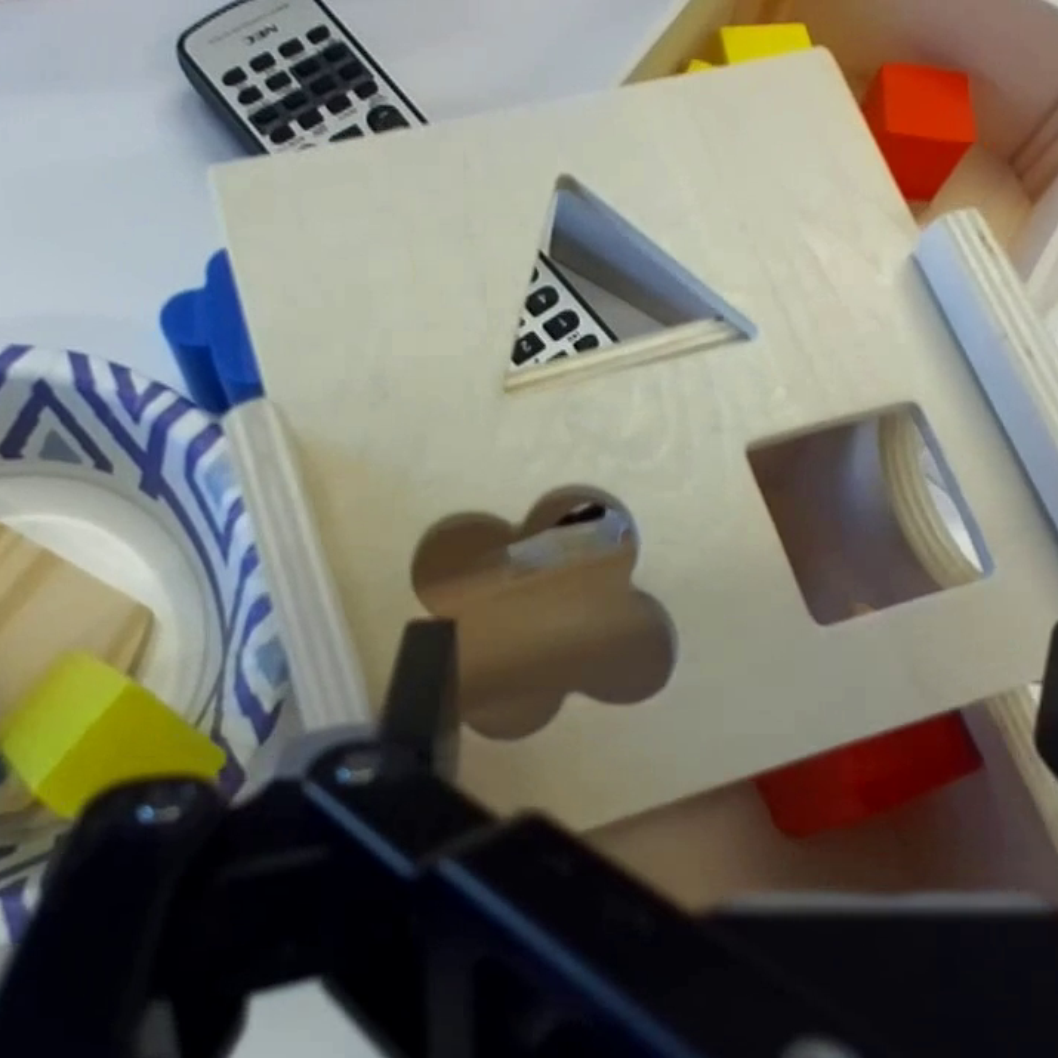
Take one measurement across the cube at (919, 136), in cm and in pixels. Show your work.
Actual size ~ 3.9 cm
Edge pixels: (919, 65), (919, 200)
Size in pixels = 200 - 65 = 135 px
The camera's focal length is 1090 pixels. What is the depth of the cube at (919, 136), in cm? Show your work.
Depth = focal length * actual size / size in pixels = 1090 * 3.9 / 135 = 31.5 cm
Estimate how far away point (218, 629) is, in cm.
29.5
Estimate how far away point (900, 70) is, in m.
0.33
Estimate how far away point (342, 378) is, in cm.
18.3
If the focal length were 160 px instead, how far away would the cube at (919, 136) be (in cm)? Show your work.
Depth = focal length * actual size / size in pixels = 160 * 3.9 / 135 = 4.6 cm
